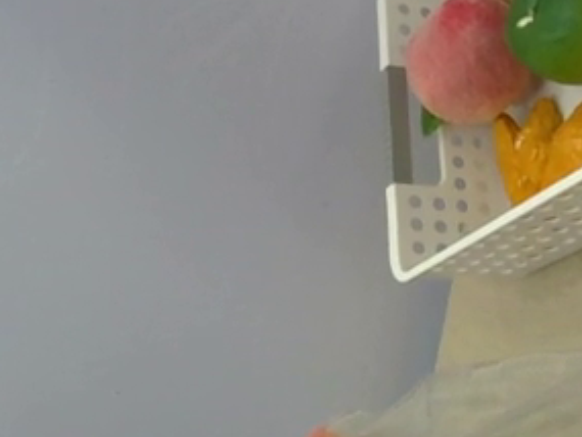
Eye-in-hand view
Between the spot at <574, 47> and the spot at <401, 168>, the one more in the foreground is the spot at <574, 47>.
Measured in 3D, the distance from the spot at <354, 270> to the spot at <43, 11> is 270 mm.
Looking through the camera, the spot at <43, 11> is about 547 mm away.
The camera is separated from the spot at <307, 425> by 652 mm.
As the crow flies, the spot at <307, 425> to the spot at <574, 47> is 336 mm.
